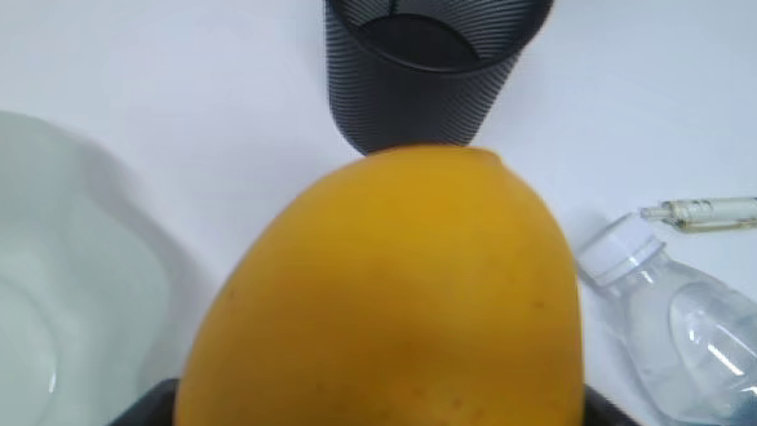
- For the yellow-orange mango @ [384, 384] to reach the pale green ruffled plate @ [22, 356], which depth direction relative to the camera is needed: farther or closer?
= farther
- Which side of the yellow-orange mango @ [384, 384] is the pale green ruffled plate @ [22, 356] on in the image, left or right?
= left
